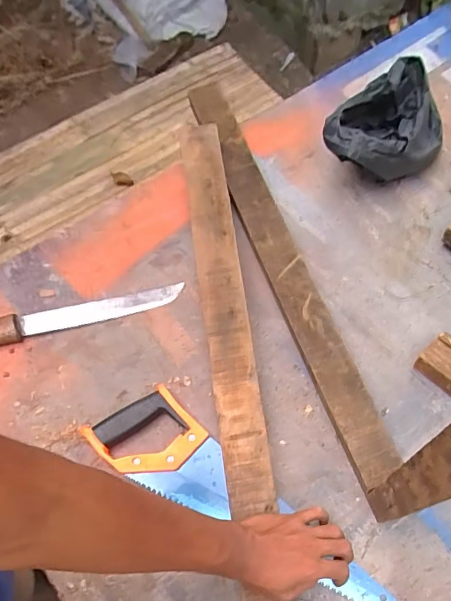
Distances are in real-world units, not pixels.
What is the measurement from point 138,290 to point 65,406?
20.1 cm

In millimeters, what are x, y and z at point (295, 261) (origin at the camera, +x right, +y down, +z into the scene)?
(107, -51, 682)

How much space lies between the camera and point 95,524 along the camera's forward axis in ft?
0.96

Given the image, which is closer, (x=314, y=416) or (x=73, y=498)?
(x=73, y=498)

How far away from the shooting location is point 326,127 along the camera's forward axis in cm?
71.3

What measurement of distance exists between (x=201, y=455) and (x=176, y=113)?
102.9 centimetres

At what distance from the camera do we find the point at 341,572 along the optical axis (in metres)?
0.42

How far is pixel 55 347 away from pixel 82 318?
2.20 inches

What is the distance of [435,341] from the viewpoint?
577 millimetres

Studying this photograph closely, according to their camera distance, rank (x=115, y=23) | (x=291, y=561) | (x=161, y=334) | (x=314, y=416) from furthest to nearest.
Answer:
1. (x=115, y=23)
2. (x=161, y=334)
3. (x=314, y=416)
4. (x=291, y=561)

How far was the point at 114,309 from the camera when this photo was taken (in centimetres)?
70.9

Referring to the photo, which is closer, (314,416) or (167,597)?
(167,597)

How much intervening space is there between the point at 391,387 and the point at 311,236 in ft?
0.91

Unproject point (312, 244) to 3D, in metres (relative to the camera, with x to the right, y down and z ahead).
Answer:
(0.140, -0.081, 0.729)

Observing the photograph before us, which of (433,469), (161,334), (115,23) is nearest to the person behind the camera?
(433,469)

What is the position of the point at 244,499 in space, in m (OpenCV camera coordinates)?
(0.021, 0.237, 0.499)

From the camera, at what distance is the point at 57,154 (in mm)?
1336

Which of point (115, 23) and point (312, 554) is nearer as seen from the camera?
point (312, 554)

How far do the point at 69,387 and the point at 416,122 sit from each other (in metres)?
0.65

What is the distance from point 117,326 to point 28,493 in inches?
17.71

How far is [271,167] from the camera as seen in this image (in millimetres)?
819

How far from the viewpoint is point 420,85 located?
0.75m

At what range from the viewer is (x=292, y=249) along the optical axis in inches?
27.01
